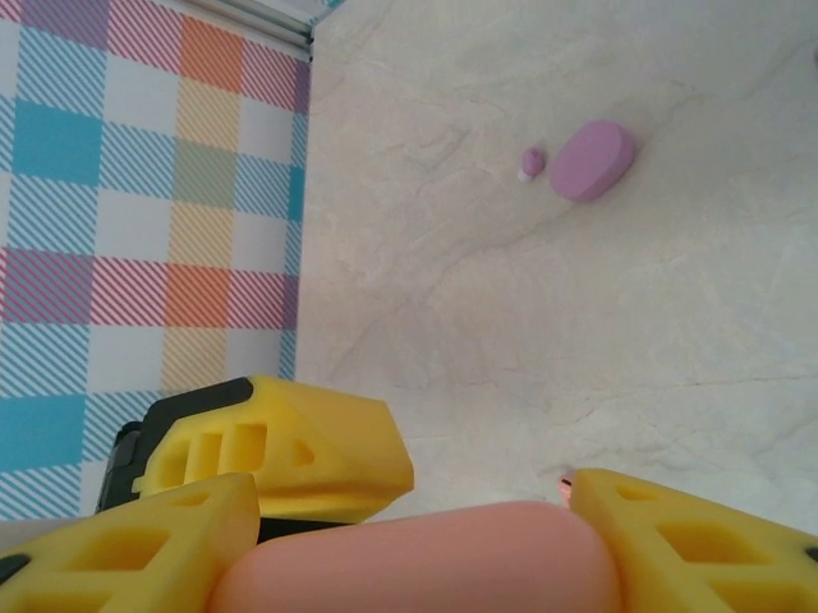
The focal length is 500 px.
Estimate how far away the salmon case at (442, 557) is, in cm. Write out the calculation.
Real size ≈ 5.1 cm
Opposite edges: (246, 557), (609, 557)
Apparent size = 609 − 246 = 363 px
Distance = focal length × real size / apparent size = 500 × 5.1 / 363 = 7.0 cm
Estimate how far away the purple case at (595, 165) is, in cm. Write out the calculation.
Real size ≈ 4.5 cm
Opposite edges: (569, 139), (614, 183)
Apparent size = √((614 − 569)² + (183 − 139)²) = 63 px
Distance = focal length × real size / apparent size = 500 × 4.5 / 63 = 35.7 cm
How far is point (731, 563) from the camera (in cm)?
6.7
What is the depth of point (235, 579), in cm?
7.0
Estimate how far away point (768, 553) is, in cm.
6.2
